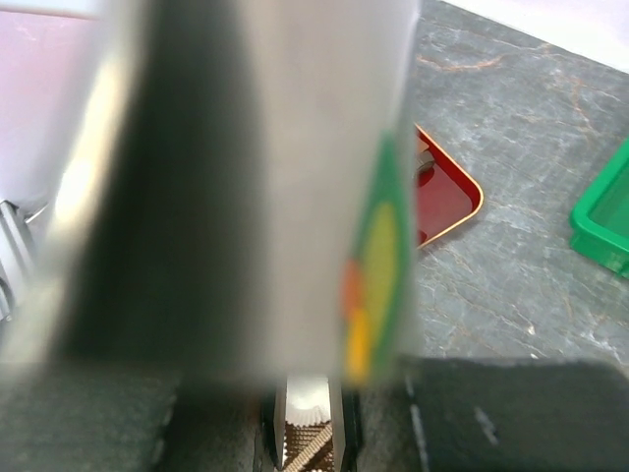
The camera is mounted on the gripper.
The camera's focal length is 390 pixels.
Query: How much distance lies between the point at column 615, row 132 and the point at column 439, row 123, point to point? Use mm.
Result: 191 mm
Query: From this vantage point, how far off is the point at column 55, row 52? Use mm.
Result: 532 mm
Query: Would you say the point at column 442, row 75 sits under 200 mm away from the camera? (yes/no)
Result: no
